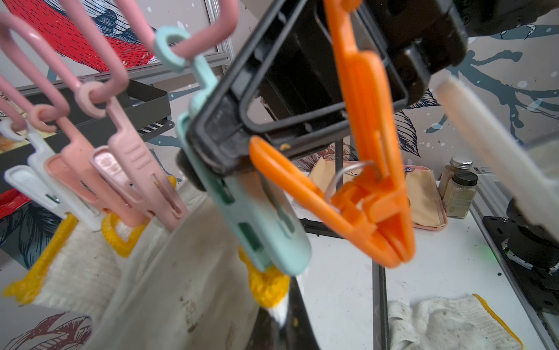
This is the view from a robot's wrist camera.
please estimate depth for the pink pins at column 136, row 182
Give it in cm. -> 9.3 cm.
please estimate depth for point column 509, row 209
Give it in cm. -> 37.2 cm.
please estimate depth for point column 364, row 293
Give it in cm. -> 38.4 cm.
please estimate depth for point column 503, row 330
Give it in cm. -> 30.9 cm.
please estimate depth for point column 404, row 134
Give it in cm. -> 65.0 cm.
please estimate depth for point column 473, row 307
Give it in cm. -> 33.7 cm.
